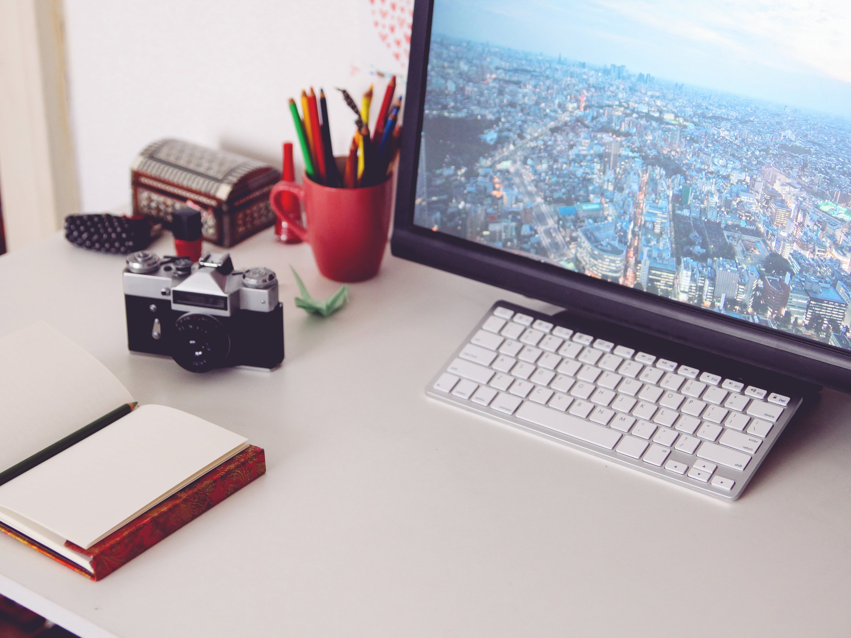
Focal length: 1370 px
proximity winner the open notebook @ (45, 444) vs the decorative wooden box @ (204, 187) = the open notebook
the wireless keyboard @ (618, 401) tip-to-tip length = 256 mm
true length of the decorative wooden box @ (204, 187) = 143 mm
the vintage film camera @ (204, 312) maximum length = 134 mm
